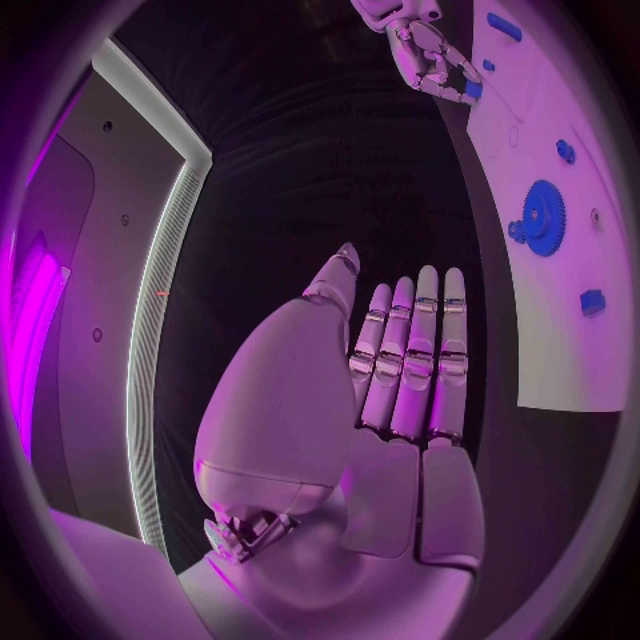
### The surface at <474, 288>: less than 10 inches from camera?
no

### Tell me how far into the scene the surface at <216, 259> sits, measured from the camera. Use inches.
34.0 inches

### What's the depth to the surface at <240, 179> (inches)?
35.9 inches

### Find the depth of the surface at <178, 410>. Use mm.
828 millimeters

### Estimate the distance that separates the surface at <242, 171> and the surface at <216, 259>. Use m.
0.484 meters

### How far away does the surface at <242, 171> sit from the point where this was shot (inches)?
36.3 inches

